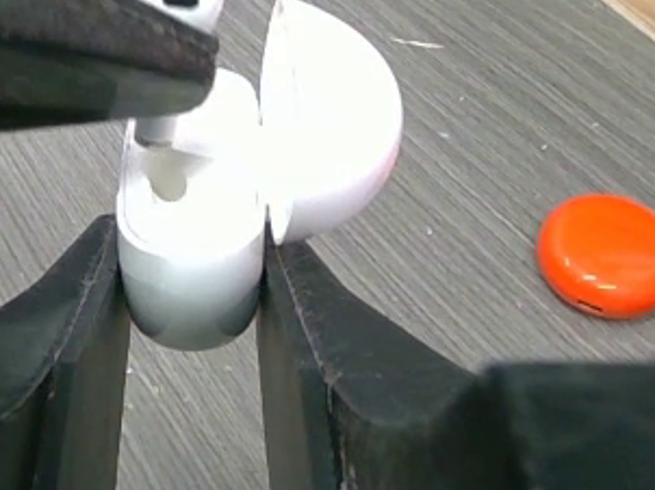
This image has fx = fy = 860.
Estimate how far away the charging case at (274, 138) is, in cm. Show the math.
Real span ≈ 4.8 cm
Opposite edges: (125, 290), (367, 44)
Apparent span = √((367 − 125)² + (290 − 44)²) = 345 px
Distance = focal length × real span ÷ apparent span = 860 × 4.8 ÷ 345 = 12.0 cm
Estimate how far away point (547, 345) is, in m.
0.30
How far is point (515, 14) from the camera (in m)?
0.42
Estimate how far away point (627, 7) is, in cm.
41.2
